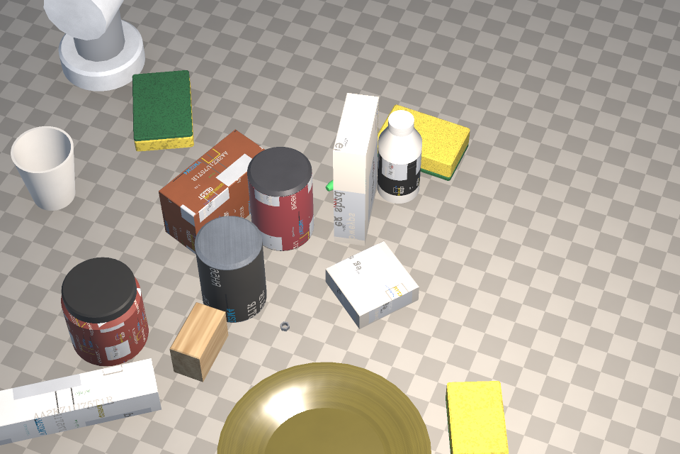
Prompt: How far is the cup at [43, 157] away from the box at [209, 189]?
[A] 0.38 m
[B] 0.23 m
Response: B

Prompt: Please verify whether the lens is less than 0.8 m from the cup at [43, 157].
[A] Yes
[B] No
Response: B

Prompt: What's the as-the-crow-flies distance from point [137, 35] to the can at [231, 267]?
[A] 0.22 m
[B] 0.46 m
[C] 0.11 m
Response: B

